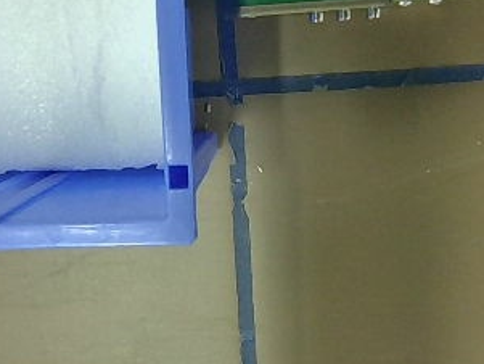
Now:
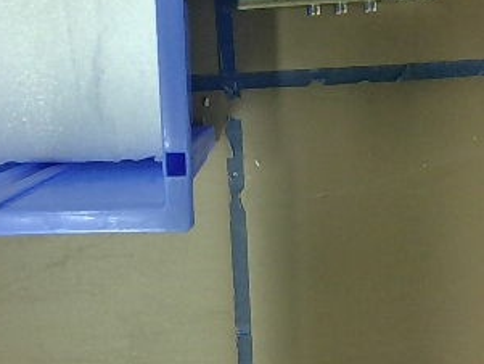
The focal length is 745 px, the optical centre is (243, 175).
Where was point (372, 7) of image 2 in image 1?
[375, 13]
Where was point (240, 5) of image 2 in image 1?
[242, 13]
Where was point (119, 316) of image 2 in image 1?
[122, 323]
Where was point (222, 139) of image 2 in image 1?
[225, 146]
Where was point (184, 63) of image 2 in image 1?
[185, 75]
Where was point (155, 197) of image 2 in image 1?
[157, 209]
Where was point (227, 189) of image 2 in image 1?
[230, 196]
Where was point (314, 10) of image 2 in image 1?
[317, 17]
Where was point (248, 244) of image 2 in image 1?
[251, 250]
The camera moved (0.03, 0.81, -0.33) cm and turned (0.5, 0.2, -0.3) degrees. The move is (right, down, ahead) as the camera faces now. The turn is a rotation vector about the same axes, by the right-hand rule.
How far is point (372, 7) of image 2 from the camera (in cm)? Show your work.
Match in image 1: (375, 13)
Lens distortion: small
Without the rotation = (375, 13) rotated by (-0.5, -0.2, 0.3) degrees = (373, 21)
Parallax in y = 21 - 7 = 14 px
Pixels from centre = 21 - 175 = -154 px
Depth = (focal length * move down - pixels from centre * move ahead) / parallax = (745 * 0.81 - (-154) * (-0.33)) / 14 = (603.45 - 50.82) / 14 = 552.63 / 14 = 39.5 cm
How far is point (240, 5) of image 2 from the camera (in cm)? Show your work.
Match in image 1: (242, 13)
Lens distortion: small
Without the rotation = (242, 13) rotated by (-0.5, -0.2, 0.3) degrees = (240, 20)
Parallax in y = 20 - 5 = 15 px
Pixels from centre = 20 - 175 = -155 px
Depth = (focal length * move down - pixels from centre * move ahead) / parallax = (745 * 0.81 - (-155) * (-0.33)) / 15 = (603.45 - 51.15) / 15 = 552.3 / 15 = 36.8 cm
